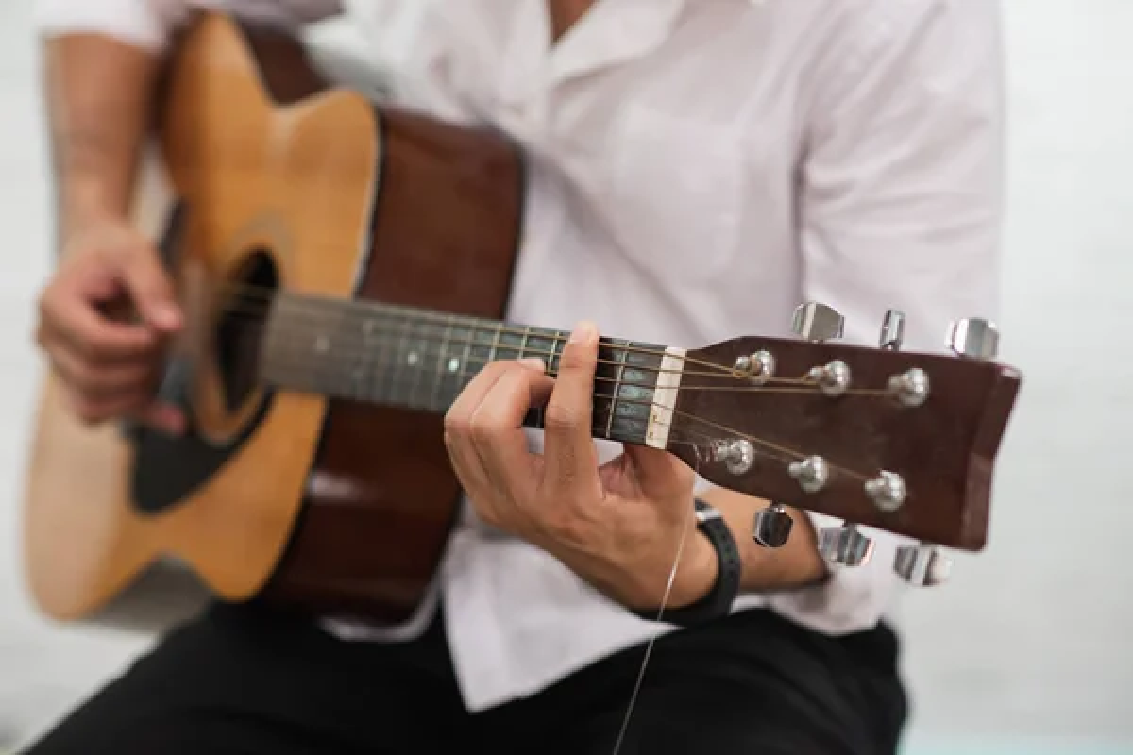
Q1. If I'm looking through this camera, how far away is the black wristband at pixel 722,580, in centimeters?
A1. ~117.3 cm

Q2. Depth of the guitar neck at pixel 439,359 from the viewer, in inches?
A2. ~49.0 in

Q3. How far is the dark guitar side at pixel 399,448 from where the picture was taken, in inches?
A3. ~54.2 in

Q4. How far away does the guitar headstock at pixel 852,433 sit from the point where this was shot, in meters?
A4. ~0.978 m

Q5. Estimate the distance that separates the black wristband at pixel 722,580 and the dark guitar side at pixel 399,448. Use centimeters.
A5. ~32.5 cm

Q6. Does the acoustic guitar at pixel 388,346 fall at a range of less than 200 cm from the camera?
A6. Yes

